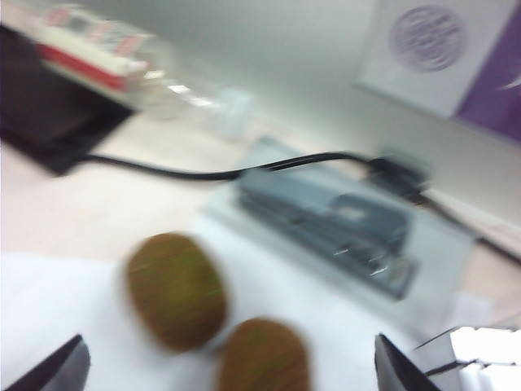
Let me know the length of the kiwi at (177, 296). Measure in centimeters. Just the number.
=> 6.7
